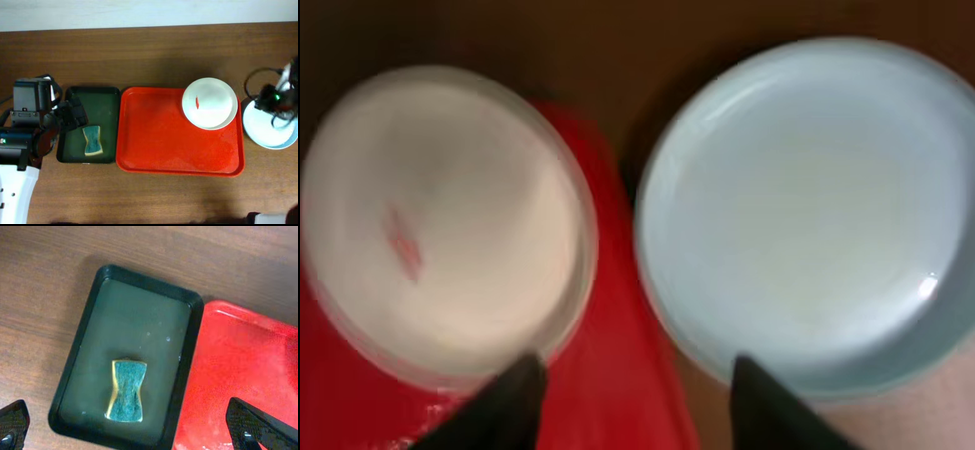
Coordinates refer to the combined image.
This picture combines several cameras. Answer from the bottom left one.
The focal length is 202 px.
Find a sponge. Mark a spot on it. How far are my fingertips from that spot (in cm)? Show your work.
Where the fingertips would meet: pixel (127, 410), depth ≈ 9.5 cm
Sponge: pixel (128, 389), depth ≈ 31.3 cm
Forward = object depth - fingertip depth = 31.3 - 9.5 = 21.8 cm
Right of the fingertips ≈ -0.1 cm
Down from the fingertips ≈ 4.5 cm
Straight-line distance = √(forward² + right² + down²) = √(21.8² + (-0.1)² + 4.5²) = 22.3 cm
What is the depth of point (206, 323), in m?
0.375
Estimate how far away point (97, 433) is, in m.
0.320
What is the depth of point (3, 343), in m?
0.325
